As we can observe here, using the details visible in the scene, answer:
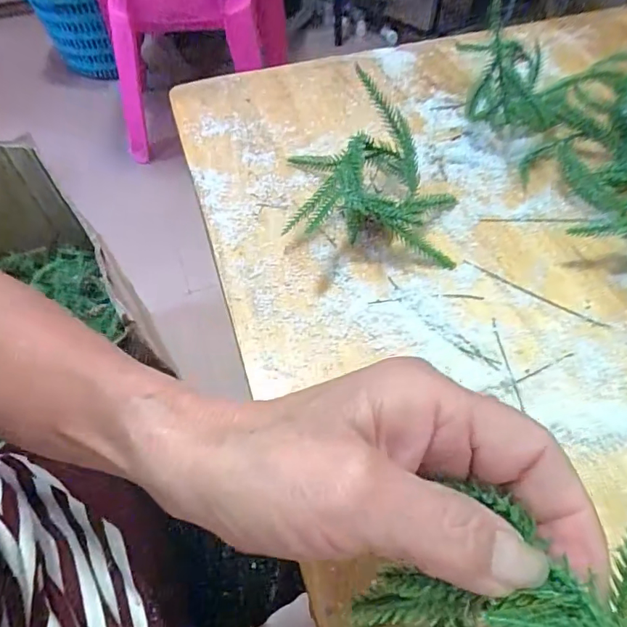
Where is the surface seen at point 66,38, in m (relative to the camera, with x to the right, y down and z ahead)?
(-1.001, -1.116, 1.910)

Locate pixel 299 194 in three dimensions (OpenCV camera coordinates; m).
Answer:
(-0.011, -0.090, 0.356)

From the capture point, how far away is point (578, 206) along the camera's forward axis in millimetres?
346

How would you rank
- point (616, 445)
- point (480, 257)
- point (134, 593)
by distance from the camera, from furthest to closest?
1. point (480, 257)
2. point (134, 593)
3. point (616, 445)

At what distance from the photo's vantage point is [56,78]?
7.116ft

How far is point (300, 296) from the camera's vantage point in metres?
0.30

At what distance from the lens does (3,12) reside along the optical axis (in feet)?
6.79

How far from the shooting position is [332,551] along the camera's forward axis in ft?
0.39

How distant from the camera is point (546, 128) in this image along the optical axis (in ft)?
1.27

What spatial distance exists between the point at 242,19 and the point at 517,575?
1.68m

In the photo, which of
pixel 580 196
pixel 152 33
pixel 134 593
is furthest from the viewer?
pixel 152 33

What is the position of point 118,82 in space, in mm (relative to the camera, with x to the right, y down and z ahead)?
(-764, -906, 1848)

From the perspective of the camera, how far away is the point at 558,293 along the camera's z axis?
0.30m

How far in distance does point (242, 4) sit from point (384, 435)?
5.245ft

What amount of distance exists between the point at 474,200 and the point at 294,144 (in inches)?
5.96

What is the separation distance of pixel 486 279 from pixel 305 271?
0.12 m

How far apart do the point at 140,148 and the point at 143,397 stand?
2.18 m

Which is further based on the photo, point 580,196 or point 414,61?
point 414,61

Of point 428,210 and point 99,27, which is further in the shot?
point 99,27

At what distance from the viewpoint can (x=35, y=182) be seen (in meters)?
0.80

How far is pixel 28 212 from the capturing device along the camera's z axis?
841 millimetres

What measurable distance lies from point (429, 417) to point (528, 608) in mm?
56

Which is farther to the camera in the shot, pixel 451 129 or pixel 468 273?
pixel 451 129
